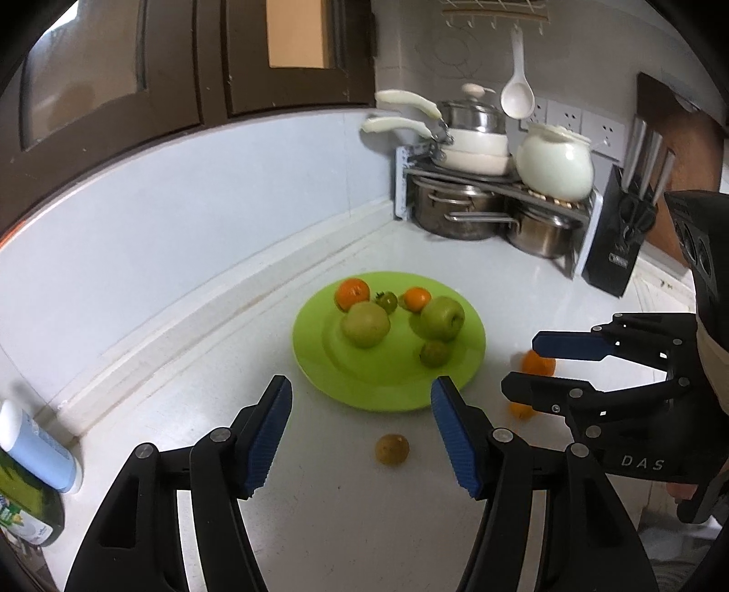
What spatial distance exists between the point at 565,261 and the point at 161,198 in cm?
69.7

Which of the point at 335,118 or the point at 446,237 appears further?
the point at 446,237

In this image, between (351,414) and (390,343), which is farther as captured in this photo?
(390,343)

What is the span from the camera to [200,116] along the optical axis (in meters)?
0.274

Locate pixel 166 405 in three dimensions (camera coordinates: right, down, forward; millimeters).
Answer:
(-228, 113, 254)

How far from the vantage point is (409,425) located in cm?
24.3

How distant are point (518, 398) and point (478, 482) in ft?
0.301

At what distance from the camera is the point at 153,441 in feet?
0.711

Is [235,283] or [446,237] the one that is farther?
[446,237]

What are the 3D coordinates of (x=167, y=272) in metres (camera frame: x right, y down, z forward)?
(-0.237, -0.045, 0.281)

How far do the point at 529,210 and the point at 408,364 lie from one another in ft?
1.310

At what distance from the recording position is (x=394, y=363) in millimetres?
296

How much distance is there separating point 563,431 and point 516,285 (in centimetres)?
26.1

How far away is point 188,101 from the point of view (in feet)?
0.807

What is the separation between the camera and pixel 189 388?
10.88 inches

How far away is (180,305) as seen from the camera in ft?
1.014

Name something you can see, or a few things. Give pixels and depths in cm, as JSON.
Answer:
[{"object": "green plate", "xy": [319, 360], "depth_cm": 28.9}, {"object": "table", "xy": [192, 401], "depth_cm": 26.3}, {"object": "small brown fruit", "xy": [392, 450], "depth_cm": 20.2}]

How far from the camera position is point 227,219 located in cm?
32.4
